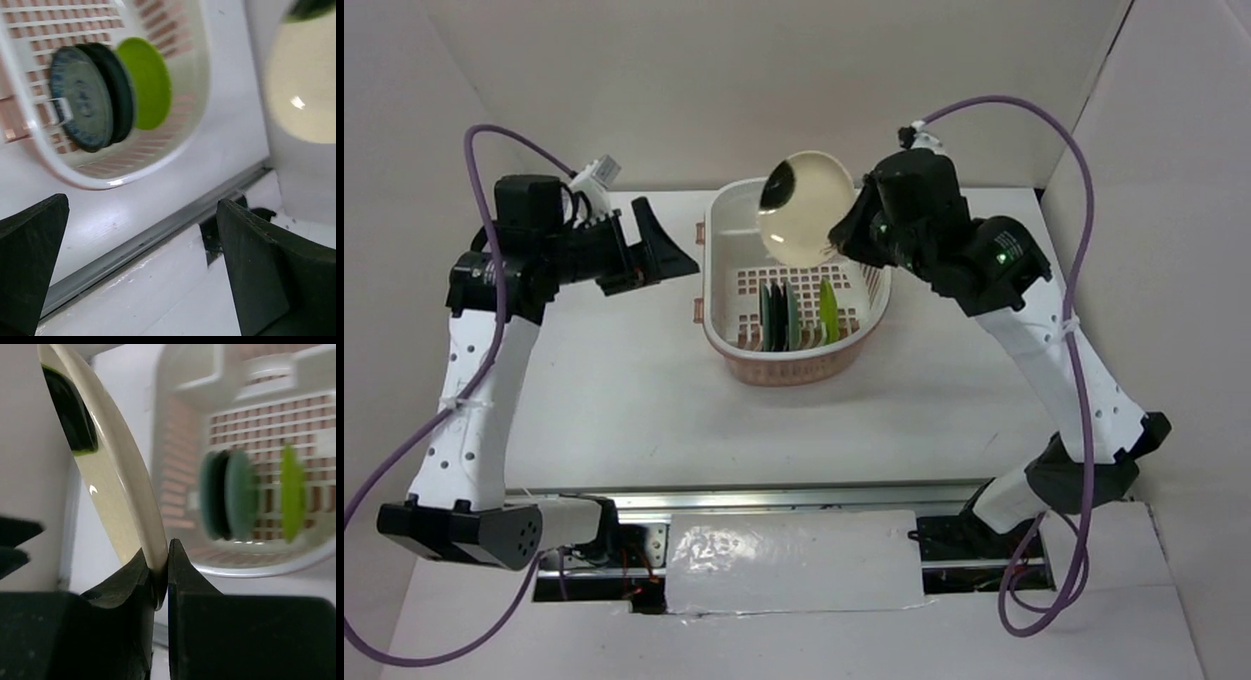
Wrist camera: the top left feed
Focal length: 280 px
> You're trying to reach the teal plate located at x=80, y=97. Move left or right?
Left
> Distance the end effector must still advance to draw level with the lime-green plate located at x=144, y=82? No need to be exact.
320 millimeters
